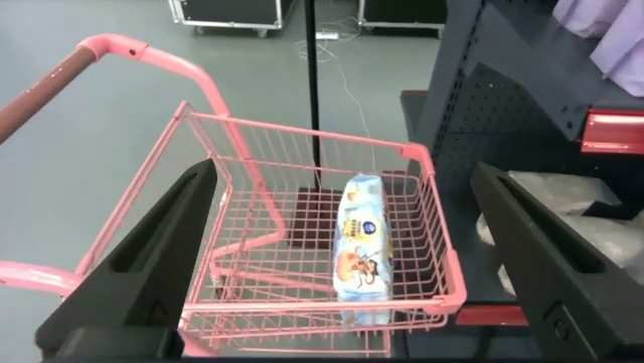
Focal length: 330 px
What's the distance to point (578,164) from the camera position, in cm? 74.0 cm
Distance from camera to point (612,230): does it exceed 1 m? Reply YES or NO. NO
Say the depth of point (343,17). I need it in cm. 243.6 cm
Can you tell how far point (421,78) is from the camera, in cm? 201.5 cm
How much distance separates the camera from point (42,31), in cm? 233.6 cm
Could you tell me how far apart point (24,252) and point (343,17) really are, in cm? 228.1 cm
